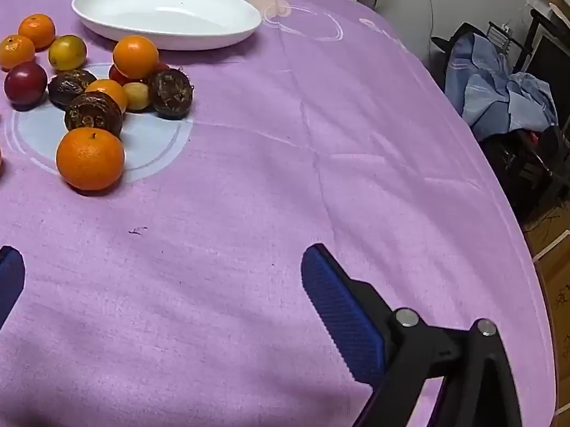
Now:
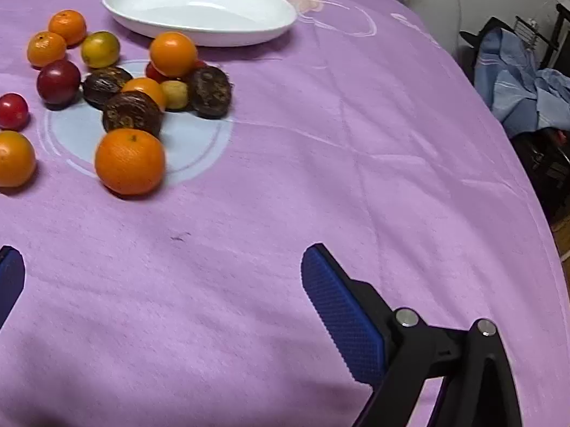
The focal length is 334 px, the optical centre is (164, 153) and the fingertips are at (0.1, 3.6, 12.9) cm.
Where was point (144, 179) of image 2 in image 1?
[103, 176]
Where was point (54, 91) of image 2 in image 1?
[21, 92]
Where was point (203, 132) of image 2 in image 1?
[163, 132]
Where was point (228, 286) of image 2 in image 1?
[184, 278]
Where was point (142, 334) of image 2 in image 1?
[99, 323]
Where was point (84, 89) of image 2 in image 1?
[49, 90]
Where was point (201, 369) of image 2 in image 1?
[156, 357]
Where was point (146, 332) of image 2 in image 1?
[104, 321]
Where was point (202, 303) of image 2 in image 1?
[158, 294]
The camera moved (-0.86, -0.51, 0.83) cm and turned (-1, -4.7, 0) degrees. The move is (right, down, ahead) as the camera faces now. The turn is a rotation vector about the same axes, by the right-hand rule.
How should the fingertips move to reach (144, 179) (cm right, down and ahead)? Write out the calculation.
Same point in image 1: (103, 176)
Lens distortion: small
Corrected for the turn = (103, 176) rotated by (1, 4.7, 0) degrees = (131, 170)
Shift in x = 131 - 144 = -13 px
Pixels from centre = 131 - 164 = -33 px
Depth = (focal length × move right - pixels from centre × move ahead) / shift = (334 × (-0.86) - (-33) × 0.83) / (-13) = (-287.24 - (-27.39)) / (-13) = -259.85 / (-13) = 20.0 cm
Right of the camera = (x - centre x) × depth / focal length = (144 - 164) × 20.0 / 334 = -1.2 cm
Down from the camera = (y - centre y) × depth / focal length = (179 - 153) × 20.0 / 334 = 1.6 cm
Offset = (right, down, depth) - fingertips = (-1.2, 1.6, 20.0) - (0.1, 3.6, 12.9) = (-1.3, -2.0, 7.1) cm
Between the fingers? no
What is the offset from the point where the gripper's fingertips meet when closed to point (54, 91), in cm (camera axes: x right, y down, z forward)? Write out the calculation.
Same point in image 1: (21, 92)
Lens distortion: too large to triangulate
Estimated depth ≈ 26.1 cm
Right of the camera ≈ -9.1 cm
Down from the camera ≈ -5.1 cm
Offset = (right, down, depth) - fingertips = (-9.1, -5.1, 26.1) - (0.1, 3.6, 12.9) = (-9.2, -8.7, 13.2) cm
Between the fingers? no
